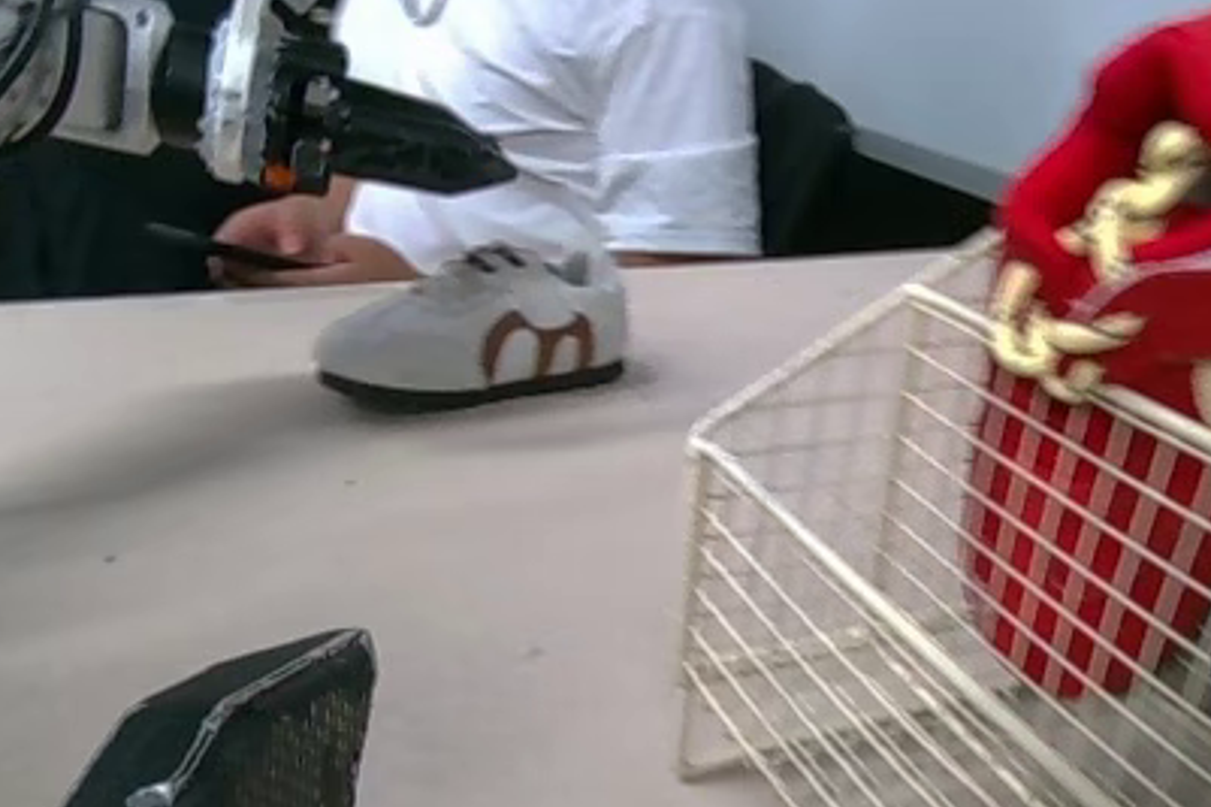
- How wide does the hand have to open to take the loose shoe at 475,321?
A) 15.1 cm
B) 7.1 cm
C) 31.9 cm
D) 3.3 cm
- B) 7.1 cm
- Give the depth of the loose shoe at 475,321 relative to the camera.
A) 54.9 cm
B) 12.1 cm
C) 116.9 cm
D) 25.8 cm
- A) 54.9 cm
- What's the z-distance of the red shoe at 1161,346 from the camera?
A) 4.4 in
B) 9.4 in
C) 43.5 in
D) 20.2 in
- B) 9.4 in
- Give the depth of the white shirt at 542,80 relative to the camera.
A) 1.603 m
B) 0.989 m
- B) 0.989 m
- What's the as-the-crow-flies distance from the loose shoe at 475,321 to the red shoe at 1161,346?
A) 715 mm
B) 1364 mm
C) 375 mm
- C) 375 mm
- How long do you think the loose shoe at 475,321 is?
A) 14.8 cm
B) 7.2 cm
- A) 14.8 cm
